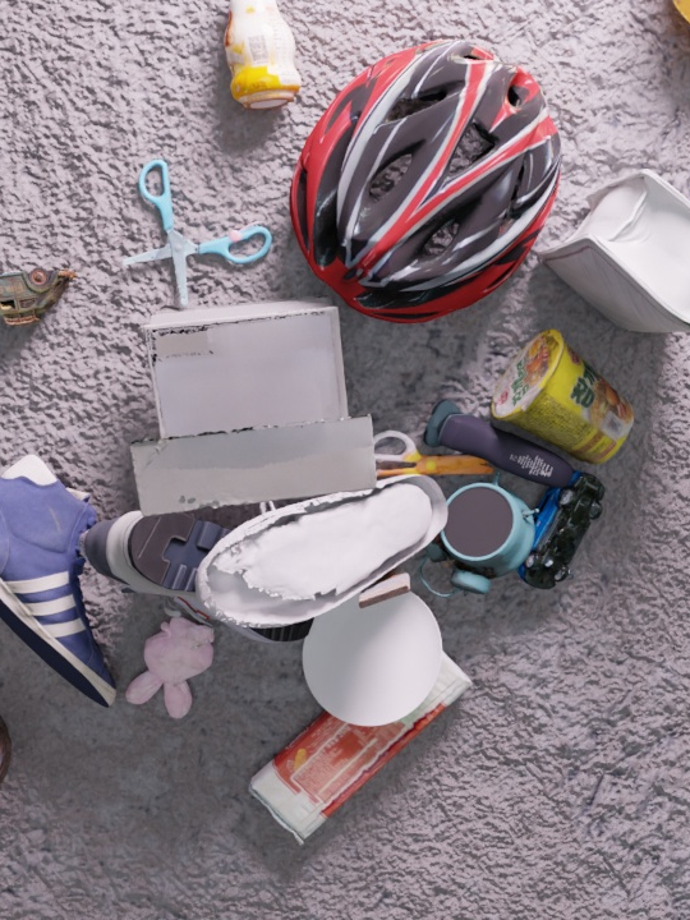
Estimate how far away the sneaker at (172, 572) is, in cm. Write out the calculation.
Edges: (81, 539), (308, 631)
Real size parallel to the image plane ≈ 21.8 cm
Size in pixels = √((308 − 81)² + (631 − 539)²) = 245 px
Focal length ≈ 1170 px
Distance = focal length × real size ÷ size in pixels = 1170 × 21.8 ÷ 245 = 104.1 cm
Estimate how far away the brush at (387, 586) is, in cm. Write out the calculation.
Edges: (357, 598), (410, 579)
Real size parallel to the image plane ≈ 5.0 cm
Size in pixels = √((410 − 357)² + (598 − 579)²) = 56 px
Distance = focal length × real size ÷ size in pixels = 1170 × 5.0 ÷ 56 = 104.5 cm
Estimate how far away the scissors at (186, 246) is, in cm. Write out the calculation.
Edges: (139, 170), (267, 254)
Real size parallel to the image plane ≈ 13.8 cm
Size in pixels = √((267 − 139)² + (254 − 170)²) = 153 px
Distance = focal length × real size ÷ size in pixels = 1170 × 13.8 ÷ 153 = 105.5 cm
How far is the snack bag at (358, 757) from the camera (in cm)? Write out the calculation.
Edges: (271, 816), (445, 654)
Real size parallel to the image plane ≈ 22.7 cm
Size in pixels = √((445 − 271)² + (816 − 654)²) = 238 px
Distance = focal length × real size ÷ size in pixels = 1170 × 22.7 ÷ 238 = 111.6 cm
